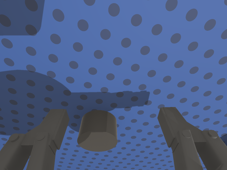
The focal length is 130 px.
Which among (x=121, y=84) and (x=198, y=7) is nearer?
(x=198, y=7)

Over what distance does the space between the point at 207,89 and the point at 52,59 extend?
12.9 centimetres

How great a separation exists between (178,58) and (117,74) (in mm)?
46

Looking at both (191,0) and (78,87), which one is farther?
(78,87)

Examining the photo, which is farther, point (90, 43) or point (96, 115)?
point (96, 115)

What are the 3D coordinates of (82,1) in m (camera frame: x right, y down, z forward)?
(-0.017, -0.046, 0.069)

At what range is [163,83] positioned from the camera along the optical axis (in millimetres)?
105

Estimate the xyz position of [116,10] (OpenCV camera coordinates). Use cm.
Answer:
(0.1, -4.3, 7.2)

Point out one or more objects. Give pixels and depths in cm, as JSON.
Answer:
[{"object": "cap", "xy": [98, 131], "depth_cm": 10.5}]

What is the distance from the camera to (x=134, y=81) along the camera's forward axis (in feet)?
0.34

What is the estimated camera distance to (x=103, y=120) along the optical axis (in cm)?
11.4

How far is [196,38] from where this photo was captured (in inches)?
3.25

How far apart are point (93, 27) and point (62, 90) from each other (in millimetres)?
59

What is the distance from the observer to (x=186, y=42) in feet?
0.28

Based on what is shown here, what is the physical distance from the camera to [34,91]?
0.11m

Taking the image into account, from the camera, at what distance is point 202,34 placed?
0.266ft

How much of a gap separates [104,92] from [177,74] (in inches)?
2.44

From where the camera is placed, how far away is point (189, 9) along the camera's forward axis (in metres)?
0.07
